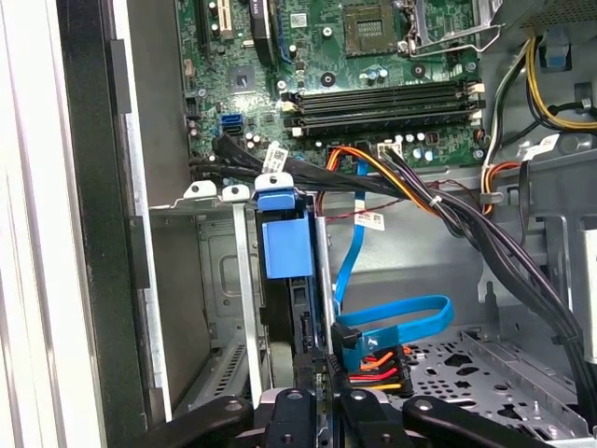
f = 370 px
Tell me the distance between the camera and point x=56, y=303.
0.338 m

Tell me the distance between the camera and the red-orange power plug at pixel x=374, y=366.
0.179 m

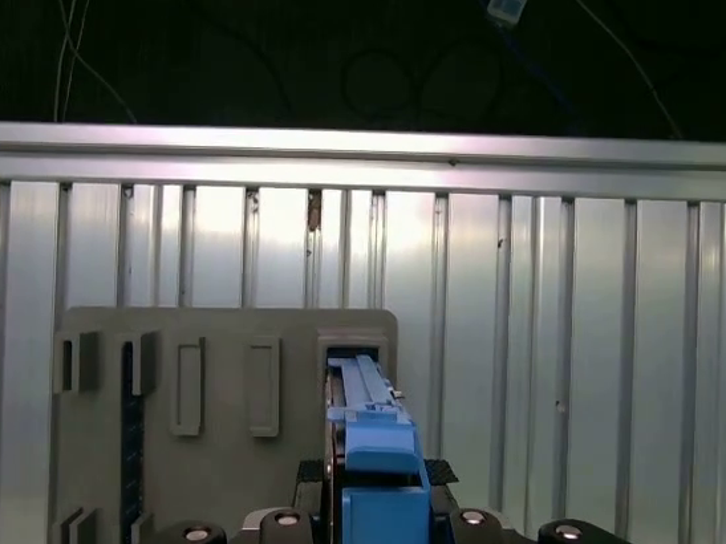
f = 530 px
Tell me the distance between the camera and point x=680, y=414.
0.337 m

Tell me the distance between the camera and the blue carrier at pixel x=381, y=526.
0.125 m

